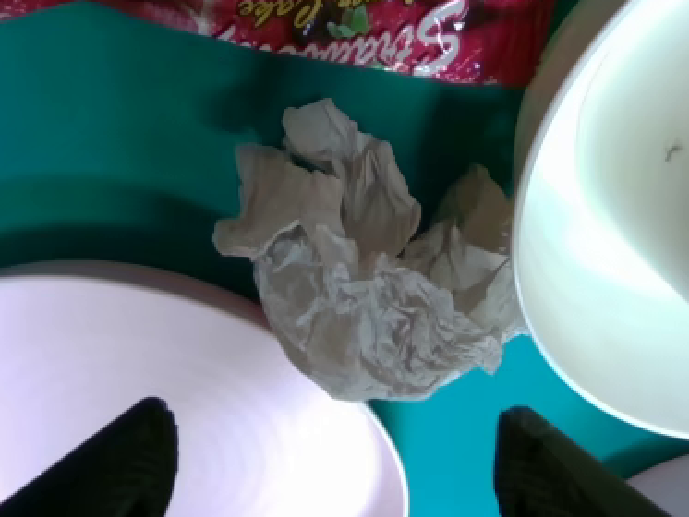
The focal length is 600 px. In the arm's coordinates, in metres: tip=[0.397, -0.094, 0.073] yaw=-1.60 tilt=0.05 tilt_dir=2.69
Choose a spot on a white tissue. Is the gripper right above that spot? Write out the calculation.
White tissue: pixel (392, 307)
Where the gripper would land: (338, 296)
Error right in the image ~ 0.011 m
Error up in the image ~ -0.003 m
Image right, in the arm's axes = (cos(yaw), sin(yaw)) = (cos(-1.60), sin(-1.60)) = (-0.029, -1.000)
Image up, in the arm's axes = (-sin(yaw), cos(yaw)) = (1.000, -0.029)
Move = error right * image right + error up * image up = 0.011 * (-0.029, -1.000) + (-0.003) * (1.000, -0.029) = (-0.003, -0.011) m
New position = tip + move = (0.397, -0.094) + (-0.003, -0.011) = (0.394, -0.105) m
Length of the move = sqrt((-0.003)**2 + (-0.011)**2) = 0.011 m
Lined up (within 0.02 m)? 0.011 < 0.02, so yes
